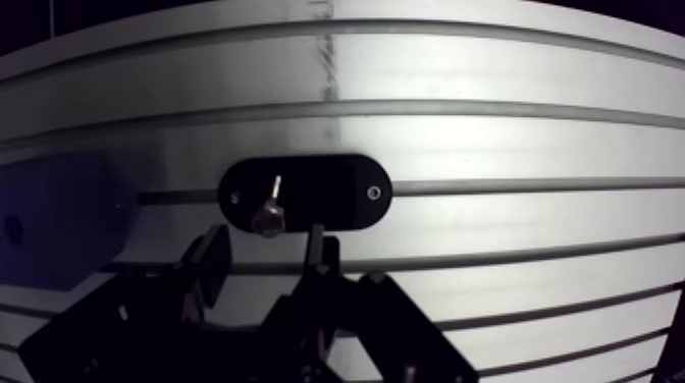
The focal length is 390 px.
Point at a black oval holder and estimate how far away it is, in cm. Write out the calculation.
Pixel: (336, 186)
Endpoints: (218, 195), (391, 191)
Apparent span = sqrt((391 - 218)^2 + (195 - 191)^2) = 173 px
Actual span ≈ 10.4 cm
Depth = focal length * actual span / apparent span = 390 * 10.4 / 173 = 23.4 cm
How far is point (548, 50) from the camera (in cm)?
21.7
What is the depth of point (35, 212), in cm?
16.9
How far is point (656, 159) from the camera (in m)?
0.232
